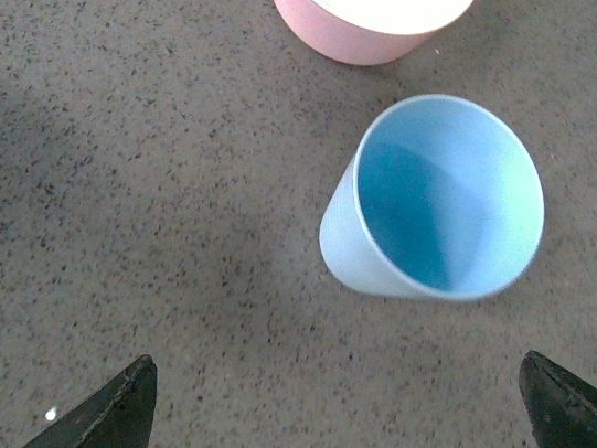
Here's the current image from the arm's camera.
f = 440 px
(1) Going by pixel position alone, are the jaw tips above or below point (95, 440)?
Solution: Above.
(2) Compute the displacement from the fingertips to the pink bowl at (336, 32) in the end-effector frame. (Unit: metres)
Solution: Right: 0.010 meters, up: 0.062 meters, forward: 0.177 meters.
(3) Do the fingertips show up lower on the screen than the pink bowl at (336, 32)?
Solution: Yes.
